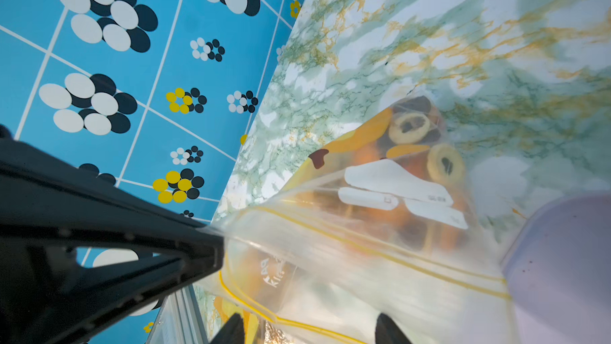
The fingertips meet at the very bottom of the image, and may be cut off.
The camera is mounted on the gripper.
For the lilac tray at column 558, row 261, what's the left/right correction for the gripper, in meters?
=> 0.157 m to the right.
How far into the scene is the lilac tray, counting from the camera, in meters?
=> About 0.139 m.
